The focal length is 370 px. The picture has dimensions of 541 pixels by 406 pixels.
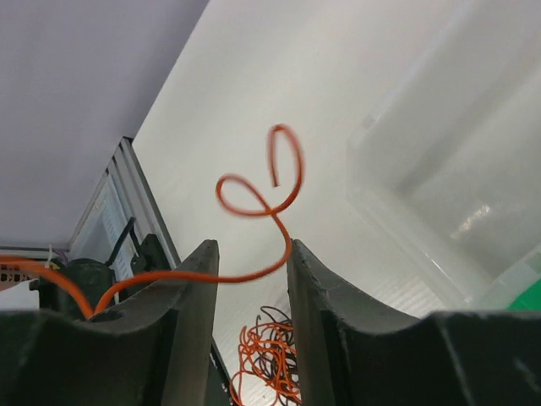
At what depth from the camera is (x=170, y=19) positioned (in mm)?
528

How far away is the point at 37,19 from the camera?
1.475 ft

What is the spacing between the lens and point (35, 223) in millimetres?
663

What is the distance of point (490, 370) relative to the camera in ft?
0.102

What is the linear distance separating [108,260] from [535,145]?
571 millimetres

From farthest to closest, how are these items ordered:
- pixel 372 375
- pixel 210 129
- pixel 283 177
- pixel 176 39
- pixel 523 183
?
1. pixel 176 39
2. pixel 210 129
3. pixel 283 177
4. pixel 523 183
5. pixel 372 375

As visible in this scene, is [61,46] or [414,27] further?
[61,46]

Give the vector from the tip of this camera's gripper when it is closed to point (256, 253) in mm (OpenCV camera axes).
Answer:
(-6, 34, 226)

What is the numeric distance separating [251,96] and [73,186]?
42.2 cm

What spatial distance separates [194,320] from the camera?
0.093 meters

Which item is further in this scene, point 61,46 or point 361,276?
point 61,46

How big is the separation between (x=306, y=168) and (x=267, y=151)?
5.7 cm

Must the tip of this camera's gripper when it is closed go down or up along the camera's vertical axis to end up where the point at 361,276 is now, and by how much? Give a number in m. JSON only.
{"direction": "down", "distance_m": 0.041}

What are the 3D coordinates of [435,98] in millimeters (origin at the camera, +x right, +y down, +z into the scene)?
(100, -63, 225)

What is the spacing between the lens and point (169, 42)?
1.814 ft

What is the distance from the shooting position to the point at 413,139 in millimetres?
248

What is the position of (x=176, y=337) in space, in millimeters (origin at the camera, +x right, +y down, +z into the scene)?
(-19, 27, 72)

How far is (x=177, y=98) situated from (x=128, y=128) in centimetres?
15.7

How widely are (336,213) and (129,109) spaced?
43.9 cm

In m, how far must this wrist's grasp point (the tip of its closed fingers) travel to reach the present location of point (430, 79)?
0.146

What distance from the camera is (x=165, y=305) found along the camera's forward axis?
7.9 cm

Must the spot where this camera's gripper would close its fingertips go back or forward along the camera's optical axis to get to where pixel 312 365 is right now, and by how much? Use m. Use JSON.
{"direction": "back", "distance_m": 0.063}

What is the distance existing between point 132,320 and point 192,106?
45.5 centimetres

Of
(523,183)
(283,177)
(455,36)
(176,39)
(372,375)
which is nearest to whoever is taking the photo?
(372,375)

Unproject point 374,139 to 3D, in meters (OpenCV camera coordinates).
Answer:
(0.063, -0.039, 0.225)

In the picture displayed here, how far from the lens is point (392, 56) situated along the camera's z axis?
0.302 metres

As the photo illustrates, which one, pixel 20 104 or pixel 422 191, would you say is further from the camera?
pixel 20 104
